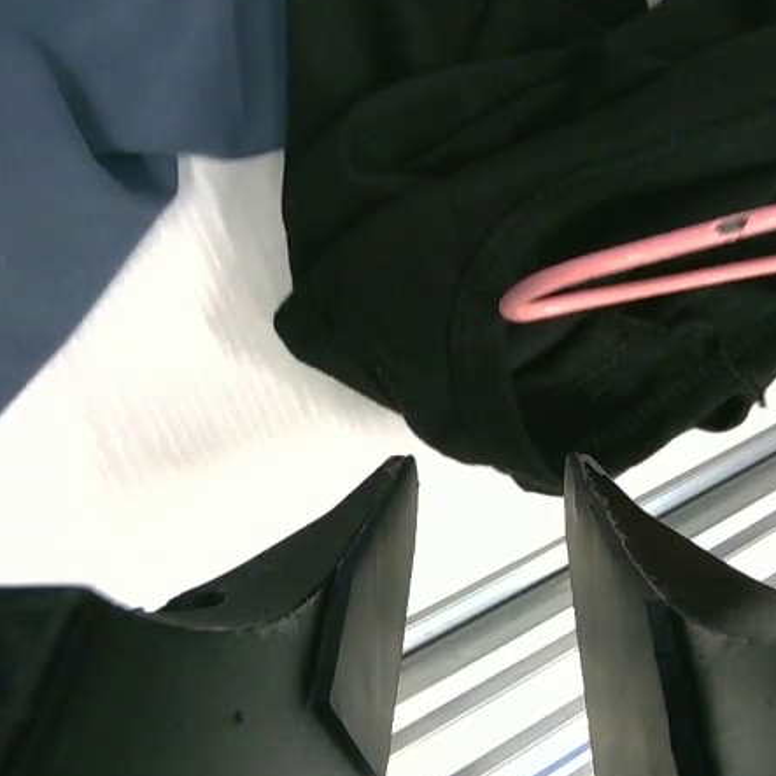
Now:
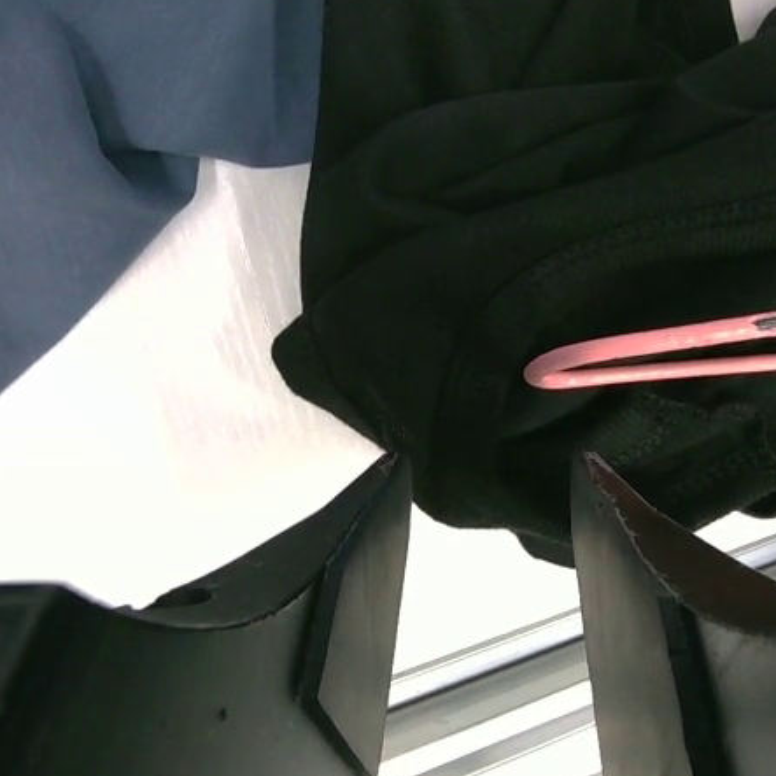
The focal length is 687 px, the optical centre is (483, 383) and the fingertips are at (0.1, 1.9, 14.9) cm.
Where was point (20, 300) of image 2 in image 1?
[26, 306]
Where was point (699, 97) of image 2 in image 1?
[625, 54]
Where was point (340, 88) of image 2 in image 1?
[306, 78]
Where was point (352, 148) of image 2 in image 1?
[323, 130]
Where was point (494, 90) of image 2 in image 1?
[444, 66]
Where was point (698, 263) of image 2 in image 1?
[644, 199]
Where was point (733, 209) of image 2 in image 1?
[669, 144]
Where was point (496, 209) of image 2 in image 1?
[462, 170]
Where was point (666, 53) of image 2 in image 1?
[586, 21]
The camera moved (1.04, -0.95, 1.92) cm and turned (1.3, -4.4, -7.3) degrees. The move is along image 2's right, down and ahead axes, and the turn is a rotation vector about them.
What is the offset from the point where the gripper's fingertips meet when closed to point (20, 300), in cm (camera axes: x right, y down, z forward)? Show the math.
In image 1: (26, 306)
Lens distortion: small
Without the rotation = (26, 306) rotated by (-1.3, 4.4, 7.3) degrees = (111, 273)
Shift in x = 111 - 20 = 91 px
Pixels from centre = 111 - 483 = -372 px
Depth = (focal length * move right - pixels from centre * move ahead) / shift = (687 * 1.04 - (-372) * 1.92) / 91 = (714.48 - (-714.24)) / 91 = 1428.72 / 91 = 15.7 cm
Right of the camera ≈ -10.8 cm
Down from the camera ≈ -1.9 cm
From the fingertips = (right, down, depth) - fingertips = (-10.8, -1.9, 15.7) - (0.1, 1.9, 14.9) = (-10.9, -3.8, 0.8) cm
Would closing now pinch that exact spot? no
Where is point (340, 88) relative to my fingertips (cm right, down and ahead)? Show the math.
In image 1: (306, 78)
Lens distortion: small
Without the rotation = (306, 78) rotated by (-1.3, 4.4, 7.3) degrees = (401, 85)
Shift in x = 401 - 340 = 61 px
Pixels from centre = 401 - 483 = -82 px
Depth = (focal length * move right - pixels from centre * move ahead) / shift = (687 * 1.04 - (-82) * 1.92) / 61 = (714.48 - (-157.44)) / 61 = 871.92 / 61 = 14.3 cm
Right of the camera = (x - centre x) * depth / focal length = (340 - 483) * 14.3 / 687 = -3.0 cm
Down from the camera = (y - centre y) * depth / focal length = (88 - 383) * 14.3 / 687 = -6.1 cm
From the fingertips = (right, down, depth) - fingertips = (-3.0, -6.1, 14.3) - (0.1, 1.9, 14.9) = (-3.1, -8.0, -0.6) cm
Would closing now pinch that exact spot? no
